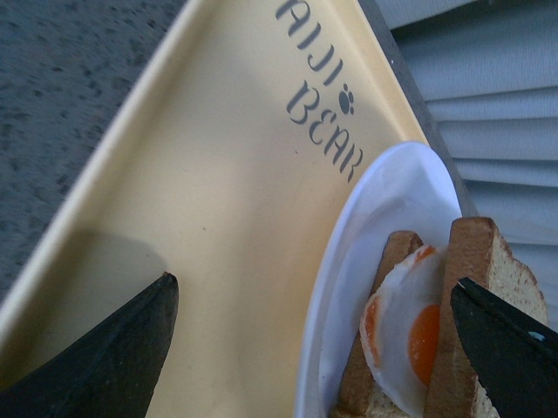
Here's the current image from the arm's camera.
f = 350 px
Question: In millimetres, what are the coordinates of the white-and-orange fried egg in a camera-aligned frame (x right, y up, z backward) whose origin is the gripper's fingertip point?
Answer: (48, -29, -60)

